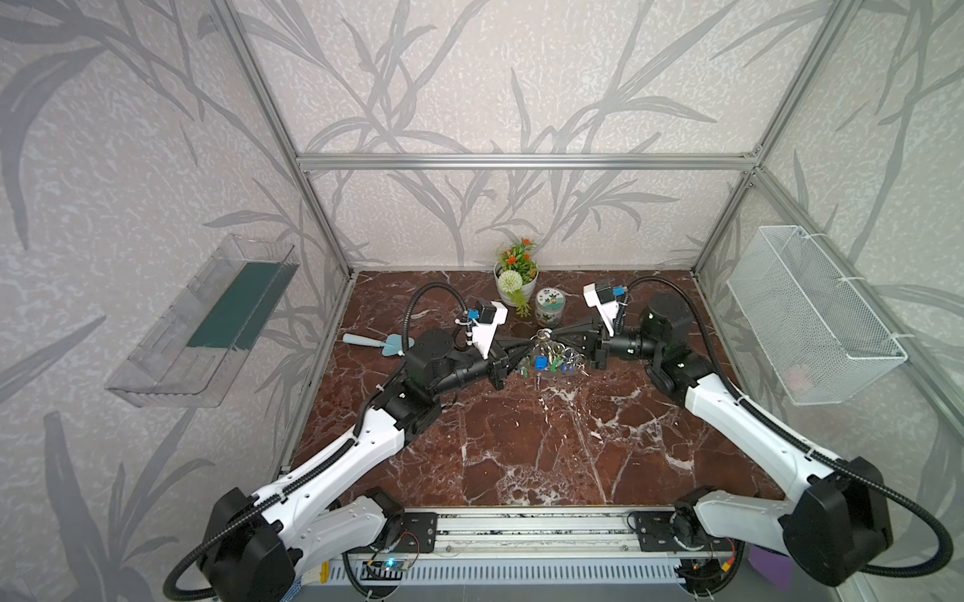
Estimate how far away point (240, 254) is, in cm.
79.6
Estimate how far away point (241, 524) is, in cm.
39.1
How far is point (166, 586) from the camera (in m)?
0.38
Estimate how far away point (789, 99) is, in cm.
84.9
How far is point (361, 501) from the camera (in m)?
0.63
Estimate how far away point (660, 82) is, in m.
0.85
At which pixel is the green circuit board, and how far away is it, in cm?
(372, 570), 73.0 cm
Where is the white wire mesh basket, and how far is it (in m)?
(817, 357), 0.784 m
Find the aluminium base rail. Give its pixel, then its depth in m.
(481, 534), 0.760 m
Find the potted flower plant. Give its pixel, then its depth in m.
(515, 270), 1.026 m
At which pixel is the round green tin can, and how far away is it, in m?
(550, 301), 1.040 m
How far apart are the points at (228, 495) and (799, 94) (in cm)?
126.1
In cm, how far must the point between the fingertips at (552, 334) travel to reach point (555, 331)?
1.0
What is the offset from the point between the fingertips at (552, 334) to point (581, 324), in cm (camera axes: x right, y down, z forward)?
5.0, -2.1, -1.8
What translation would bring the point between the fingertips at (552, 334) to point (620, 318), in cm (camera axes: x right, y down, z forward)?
10.8, -3.3, -6.0
